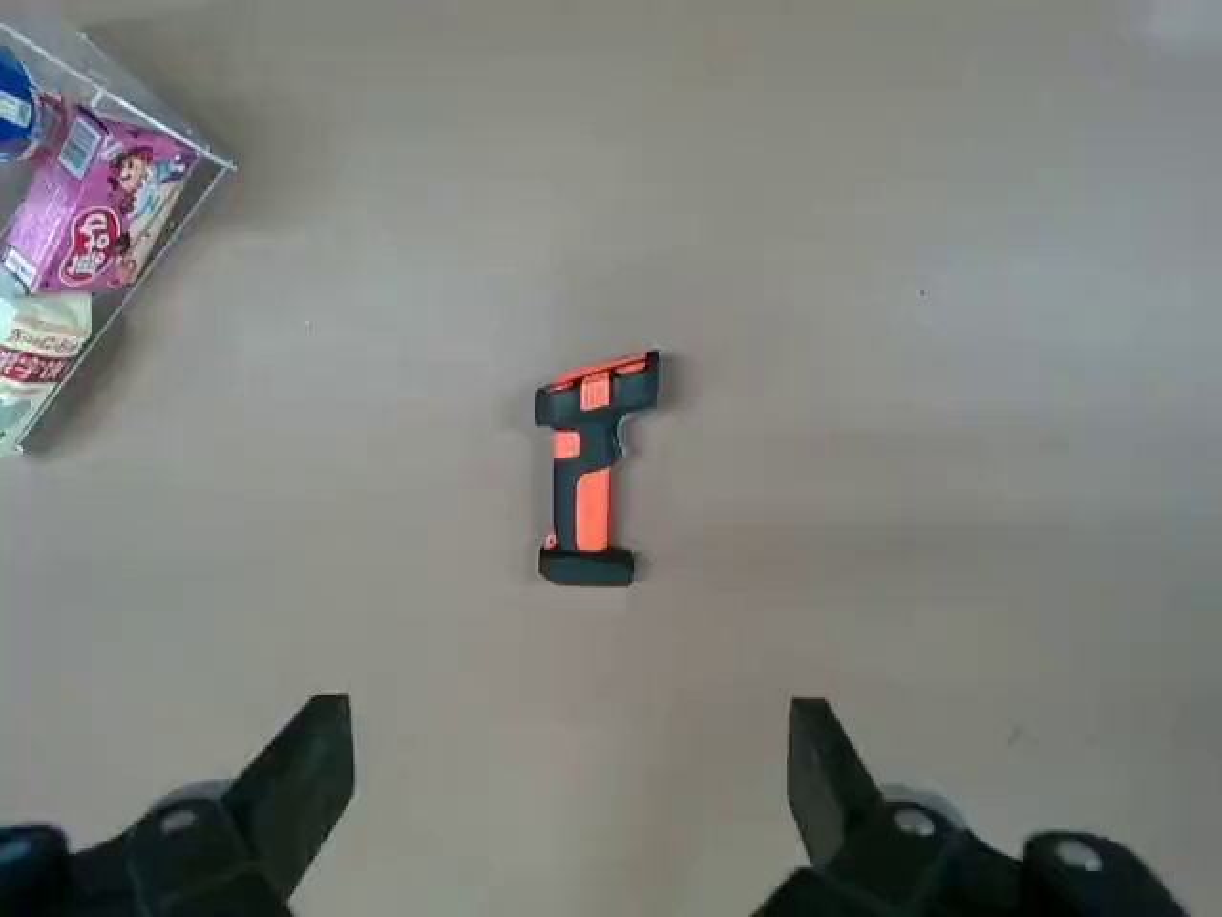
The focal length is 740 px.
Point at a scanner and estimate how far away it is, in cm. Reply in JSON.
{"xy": [590, 465], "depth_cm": 58.0}
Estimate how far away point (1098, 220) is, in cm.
59.1
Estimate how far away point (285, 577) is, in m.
0.65
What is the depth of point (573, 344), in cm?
61.5
